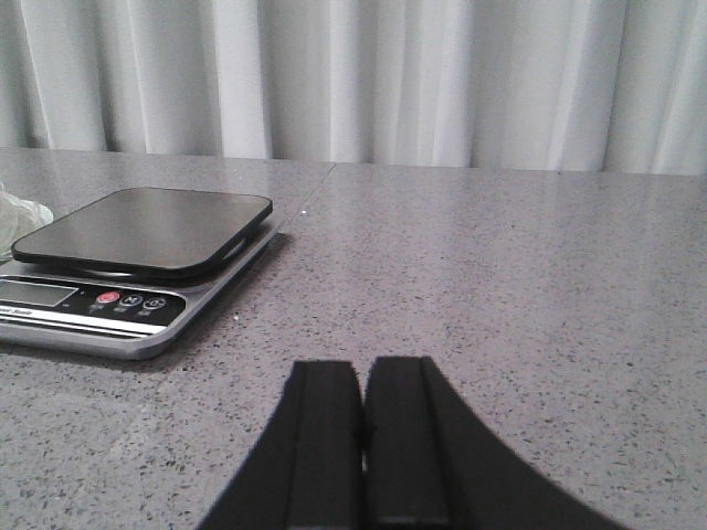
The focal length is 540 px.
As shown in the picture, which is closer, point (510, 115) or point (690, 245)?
point (690, 245)

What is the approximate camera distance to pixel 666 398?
275 mm

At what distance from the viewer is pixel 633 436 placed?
25.0cm

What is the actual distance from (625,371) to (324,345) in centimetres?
16.5

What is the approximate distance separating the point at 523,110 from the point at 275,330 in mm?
498

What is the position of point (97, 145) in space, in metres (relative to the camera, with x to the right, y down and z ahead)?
(-0.358, -0.152, 0.777)

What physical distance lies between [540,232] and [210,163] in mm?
425

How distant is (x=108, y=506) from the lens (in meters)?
0.21

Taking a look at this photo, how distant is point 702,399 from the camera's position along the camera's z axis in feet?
0.90

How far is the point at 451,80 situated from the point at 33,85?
586mm

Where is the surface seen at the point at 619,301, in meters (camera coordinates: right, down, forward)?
(0.180, 0.033, 0.368)

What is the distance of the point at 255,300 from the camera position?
1.189ft

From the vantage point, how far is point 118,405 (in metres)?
0.27

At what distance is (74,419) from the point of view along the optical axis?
257 mm

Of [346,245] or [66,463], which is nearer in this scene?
[66,463]

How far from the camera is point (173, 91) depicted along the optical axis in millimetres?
735

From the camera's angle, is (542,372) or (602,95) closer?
(542,372)

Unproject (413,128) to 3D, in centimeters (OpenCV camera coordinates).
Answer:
(8.3, -16.2, 71.4)

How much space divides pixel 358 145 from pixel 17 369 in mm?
513

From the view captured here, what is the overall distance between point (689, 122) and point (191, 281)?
0.62 m

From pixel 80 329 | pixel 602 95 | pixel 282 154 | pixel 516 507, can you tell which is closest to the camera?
pixel 516 507

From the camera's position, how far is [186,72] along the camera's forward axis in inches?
28.99

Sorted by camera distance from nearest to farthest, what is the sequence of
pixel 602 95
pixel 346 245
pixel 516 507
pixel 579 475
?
1. pixel 516 507
2. pixel 579 475
3. pixel 346 245
4. pixel 602 95
